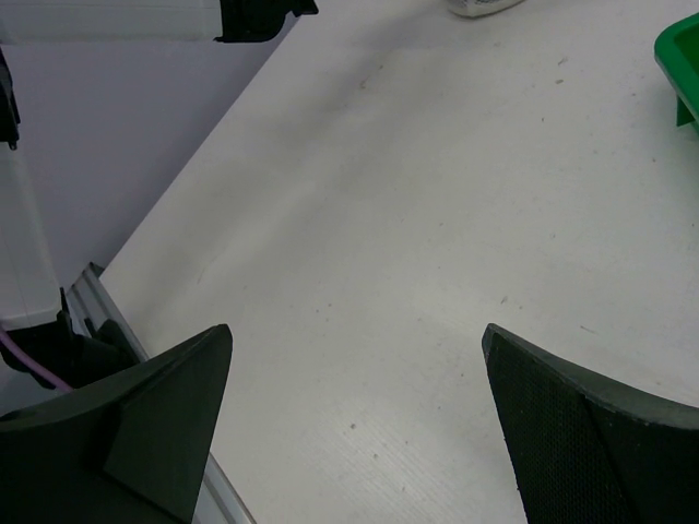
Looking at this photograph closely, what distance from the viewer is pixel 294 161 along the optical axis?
0.586m

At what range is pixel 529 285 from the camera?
334 mm

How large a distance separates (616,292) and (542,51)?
0.281 m

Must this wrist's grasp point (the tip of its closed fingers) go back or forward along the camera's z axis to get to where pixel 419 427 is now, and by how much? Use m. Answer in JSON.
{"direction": "forward", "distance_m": 0.177}

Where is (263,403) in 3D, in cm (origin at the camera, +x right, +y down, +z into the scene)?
(-9.2, 13.0, 41.6)

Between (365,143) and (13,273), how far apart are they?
392mm

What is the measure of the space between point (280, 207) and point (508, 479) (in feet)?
1.316

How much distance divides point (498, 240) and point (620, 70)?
0.637ft

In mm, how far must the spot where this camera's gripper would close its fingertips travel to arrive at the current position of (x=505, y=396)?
54

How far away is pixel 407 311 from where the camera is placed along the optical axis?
38.0 centimetres

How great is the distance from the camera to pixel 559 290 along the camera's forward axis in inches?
12.59

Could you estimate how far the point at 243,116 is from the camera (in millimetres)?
735

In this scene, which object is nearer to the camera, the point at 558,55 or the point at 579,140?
the point at 579,140

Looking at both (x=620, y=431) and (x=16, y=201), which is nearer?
(x=620, y=431)

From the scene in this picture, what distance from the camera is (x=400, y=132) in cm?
49.8

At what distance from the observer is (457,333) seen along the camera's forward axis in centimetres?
34.7

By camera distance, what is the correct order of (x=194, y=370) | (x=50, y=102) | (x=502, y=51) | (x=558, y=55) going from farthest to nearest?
(x=50, y=102), (x=502, y=51), (x=558, y=55), (x=194, y=370)

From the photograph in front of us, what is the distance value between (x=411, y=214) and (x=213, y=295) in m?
0.273

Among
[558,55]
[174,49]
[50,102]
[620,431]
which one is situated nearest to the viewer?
[620,431]

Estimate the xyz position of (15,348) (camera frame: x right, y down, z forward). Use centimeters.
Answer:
(-34.9, 8.1, 43.2)

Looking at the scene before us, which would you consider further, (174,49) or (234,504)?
(174,49)

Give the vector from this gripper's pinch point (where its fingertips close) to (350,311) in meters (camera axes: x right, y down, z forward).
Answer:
(-0.007, 0.023, 0.265)

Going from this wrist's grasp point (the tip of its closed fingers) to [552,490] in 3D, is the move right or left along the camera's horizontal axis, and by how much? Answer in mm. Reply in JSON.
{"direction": "right", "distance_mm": 44}

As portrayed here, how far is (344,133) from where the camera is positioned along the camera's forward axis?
0.554 metres

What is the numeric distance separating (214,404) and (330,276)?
0.322 m

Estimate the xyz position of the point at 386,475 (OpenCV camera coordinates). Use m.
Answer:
(0.021, 0.156, 0.323)

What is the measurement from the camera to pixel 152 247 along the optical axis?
0.684 metres
